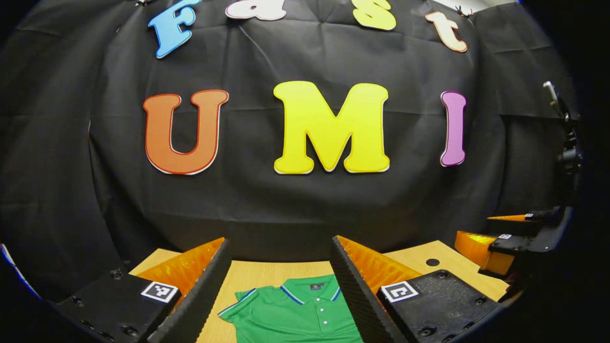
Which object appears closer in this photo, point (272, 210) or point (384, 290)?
point (384, 290)

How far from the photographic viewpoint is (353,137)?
572 millimetres

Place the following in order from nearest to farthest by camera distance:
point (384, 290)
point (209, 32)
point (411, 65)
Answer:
point (384, 290)
point (209, 32)
point (411, 65)

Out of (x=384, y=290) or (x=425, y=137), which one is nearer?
(x=384, y=290)

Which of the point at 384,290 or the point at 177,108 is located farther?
the point at 177,108

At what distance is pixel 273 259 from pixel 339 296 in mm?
267

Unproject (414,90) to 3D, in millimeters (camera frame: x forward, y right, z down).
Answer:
(571, 379, -295)

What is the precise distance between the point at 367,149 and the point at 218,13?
75.0 cm

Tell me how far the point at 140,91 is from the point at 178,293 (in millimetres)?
758

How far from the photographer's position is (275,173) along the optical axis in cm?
56.8

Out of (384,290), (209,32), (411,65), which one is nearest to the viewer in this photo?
(384,290)

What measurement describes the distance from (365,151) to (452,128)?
0.370 metres

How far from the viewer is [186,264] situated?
96 millimetres

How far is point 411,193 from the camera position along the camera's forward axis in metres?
0.617

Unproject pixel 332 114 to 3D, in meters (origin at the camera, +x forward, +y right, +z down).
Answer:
(0.556, 0.081, -0.181)

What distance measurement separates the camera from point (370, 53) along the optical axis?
0.547m

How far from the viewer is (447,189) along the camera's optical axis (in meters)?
0.638

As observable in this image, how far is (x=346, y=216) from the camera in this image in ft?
1.996

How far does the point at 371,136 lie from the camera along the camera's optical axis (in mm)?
576

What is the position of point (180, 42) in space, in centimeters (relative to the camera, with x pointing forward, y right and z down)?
(47.2, -41.5, -49.8)

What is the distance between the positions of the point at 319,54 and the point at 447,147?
55.9cm

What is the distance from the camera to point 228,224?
22.76 inches

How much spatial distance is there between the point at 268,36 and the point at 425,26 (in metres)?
0.673
